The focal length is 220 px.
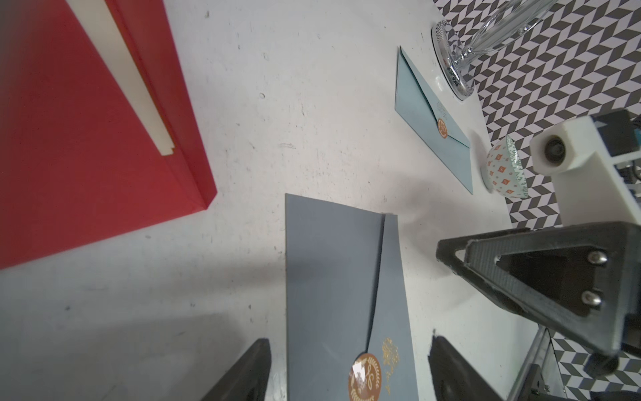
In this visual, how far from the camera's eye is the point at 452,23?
555mm

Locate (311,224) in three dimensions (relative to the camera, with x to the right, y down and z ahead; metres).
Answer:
(-0.019, 0.006, 0.150)

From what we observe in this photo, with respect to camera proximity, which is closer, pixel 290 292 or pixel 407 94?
pixel 290 292

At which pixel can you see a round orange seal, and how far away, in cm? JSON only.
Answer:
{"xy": [365, 376], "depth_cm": 15.0}

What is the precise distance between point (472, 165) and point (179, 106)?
0.456 meters

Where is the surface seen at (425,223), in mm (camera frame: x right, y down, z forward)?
(97, 9, 255)

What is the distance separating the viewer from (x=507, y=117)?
2.005 feet

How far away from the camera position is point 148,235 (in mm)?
93

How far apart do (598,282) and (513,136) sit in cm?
62.2

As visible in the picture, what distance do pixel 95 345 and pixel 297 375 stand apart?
0.085 meters

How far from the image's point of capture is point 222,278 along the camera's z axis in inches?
4.25

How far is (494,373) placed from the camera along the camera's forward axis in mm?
288

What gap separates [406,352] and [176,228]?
18.1cm

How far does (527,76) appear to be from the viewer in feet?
1.911

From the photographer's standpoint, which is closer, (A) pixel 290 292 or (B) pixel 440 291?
(A) pixel 290 292

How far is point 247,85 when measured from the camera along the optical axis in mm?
142

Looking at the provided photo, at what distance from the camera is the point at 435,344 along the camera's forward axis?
90 millimetres

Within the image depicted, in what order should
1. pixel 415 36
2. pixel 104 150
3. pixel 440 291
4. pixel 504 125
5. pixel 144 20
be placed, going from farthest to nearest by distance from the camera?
1. pixel 504 125
2. pixel 415 36
3. pixel 440 291
4. pixel 144 20
5. pixel 104 150
